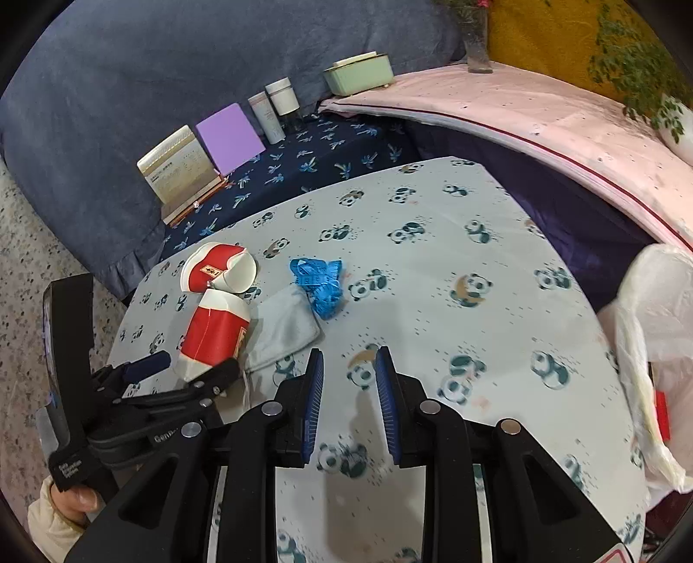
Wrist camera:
**How far away from the viewer does point [495, 344] sit (cm)?**
It's roughly 16.8 cm from the lens.

**How far is it from point [141, 211] over to point [348, 412] (cm)?**
Roughly 89.9 cm in a straight line.

**For this photo, is point [141, 211] or point [558, 371] closer to the camera?**
point [558, 371]

**Tell me the distance from the viewpoint to point [481, 355]. (Unit: cm)**
Estimated at 16.7 cm.

**How much distance separates the camera from point [348, 412] (cm)?**
About 17.4 cm from the camera.

**Distance, point [558, 371] to point [357, 415] (cm)?**
That's roughly 14.6 cm.

**What is the direct line distance between point [481, 355] and point [495, 344] (cm)?**
They're about 1.4 cm apart.

